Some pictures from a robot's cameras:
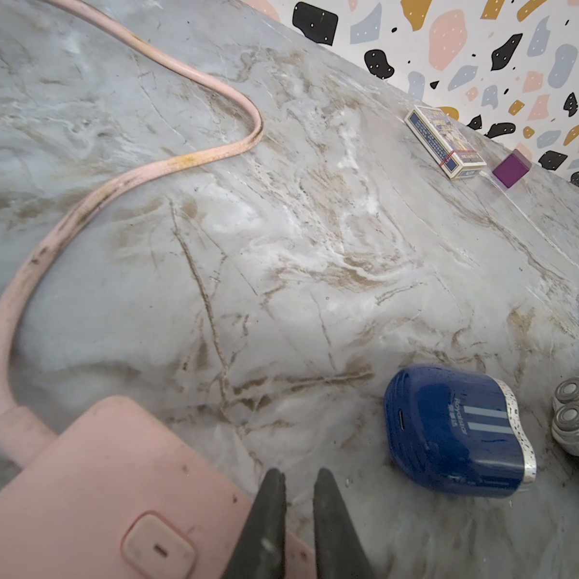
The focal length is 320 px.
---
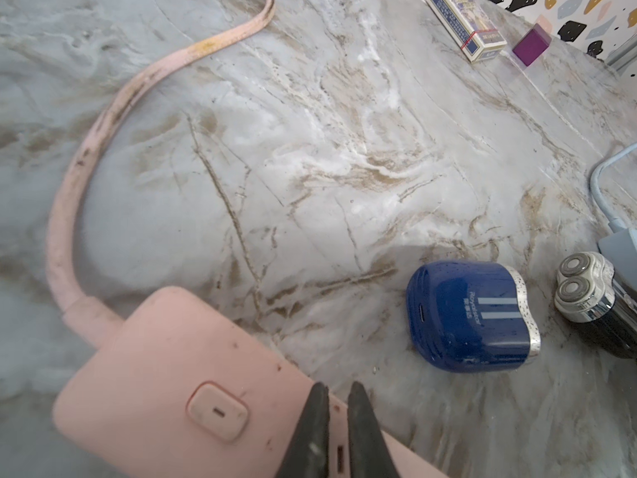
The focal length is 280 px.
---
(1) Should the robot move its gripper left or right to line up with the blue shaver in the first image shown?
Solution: Right.
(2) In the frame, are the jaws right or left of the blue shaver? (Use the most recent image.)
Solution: Left.
